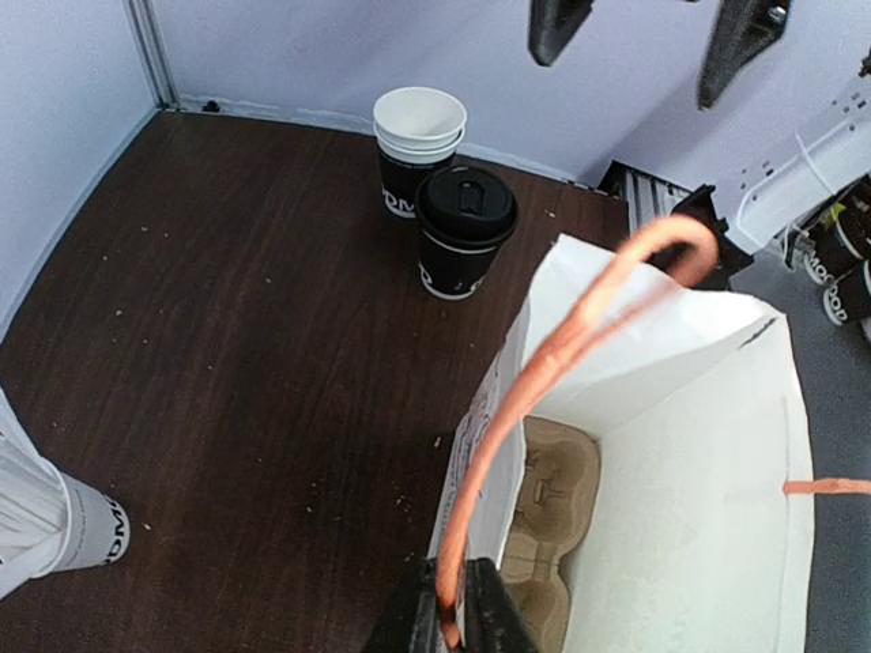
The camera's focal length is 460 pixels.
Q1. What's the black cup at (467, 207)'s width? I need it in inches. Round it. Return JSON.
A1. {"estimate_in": 3}

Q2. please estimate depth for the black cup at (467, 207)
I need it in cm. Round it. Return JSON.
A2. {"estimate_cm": 35}

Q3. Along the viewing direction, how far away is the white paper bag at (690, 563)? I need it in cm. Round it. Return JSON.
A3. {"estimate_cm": 19}

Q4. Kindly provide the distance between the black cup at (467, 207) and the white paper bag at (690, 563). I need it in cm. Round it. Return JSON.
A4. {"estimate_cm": 29}

